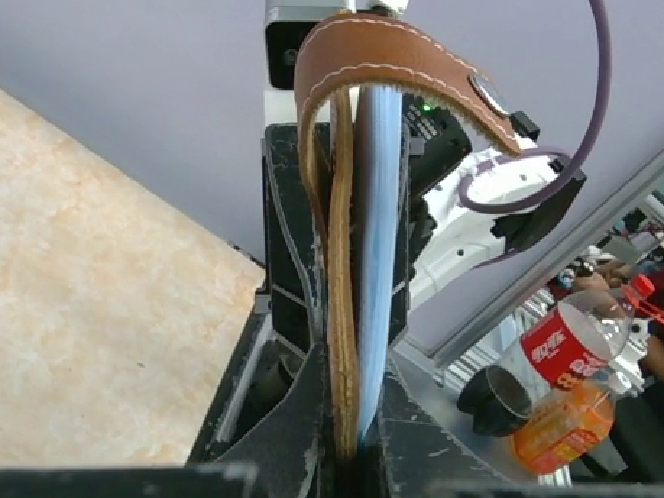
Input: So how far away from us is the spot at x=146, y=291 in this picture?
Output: 73.3 cm.
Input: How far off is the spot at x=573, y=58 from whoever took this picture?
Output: 77.9 cm.
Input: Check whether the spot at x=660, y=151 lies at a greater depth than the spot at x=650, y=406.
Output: No.
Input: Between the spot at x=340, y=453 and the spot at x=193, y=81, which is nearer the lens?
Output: The spot at x=340, y=453.
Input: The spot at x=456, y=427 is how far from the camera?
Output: 91.6 cm.
